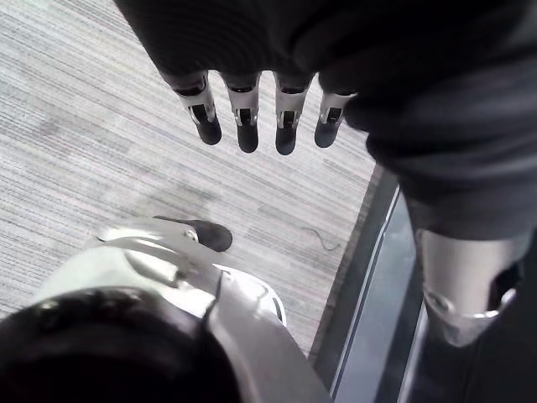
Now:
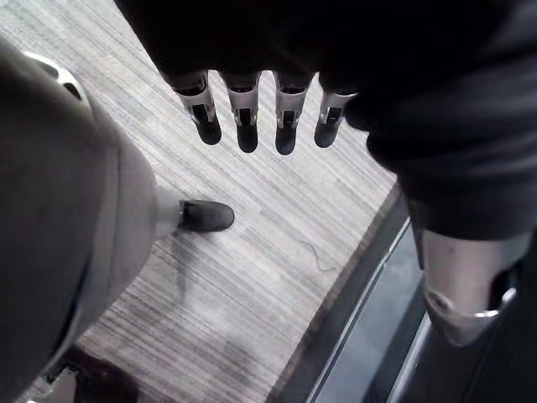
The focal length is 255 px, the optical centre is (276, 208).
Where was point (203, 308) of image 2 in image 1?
hidden
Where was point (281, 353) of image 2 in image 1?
[307, 332]
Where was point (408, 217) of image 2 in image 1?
[398, 184]
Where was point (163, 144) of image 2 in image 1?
[151, 169]
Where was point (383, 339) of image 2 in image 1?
[395, 301]
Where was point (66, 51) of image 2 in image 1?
[35, 103]
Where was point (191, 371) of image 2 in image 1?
hidden
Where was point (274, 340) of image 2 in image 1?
[298, 321]
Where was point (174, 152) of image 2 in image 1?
[164, 174]
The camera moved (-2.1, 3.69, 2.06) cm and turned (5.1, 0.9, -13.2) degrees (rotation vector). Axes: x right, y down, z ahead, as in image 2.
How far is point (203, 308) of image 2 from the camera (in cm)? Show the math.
Match in image 1: hidden, so can't triangulate
Depth ≈ 52.3 cm
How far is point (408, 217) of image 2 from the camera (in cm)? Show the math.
Match in image 1: (398, 184)
Lens distortion: small
With the camera's turn undone = (398, 184) rotated by (-5.1, -0.9, 13.2) degrees = (393, 234)
Shift in y = 234 − 217 = 17 px
Pixels from centre = 234 − 208 = 26 px
Depth = (focal length × move down − pixels from centre × move ahead) ÷ shift = (255 × 3.69 − 26 × 2.06) ÷ 17 = (940.95 − 53.56) ÷ 17 = 887.39 ÷ 17 = 52.2 cm
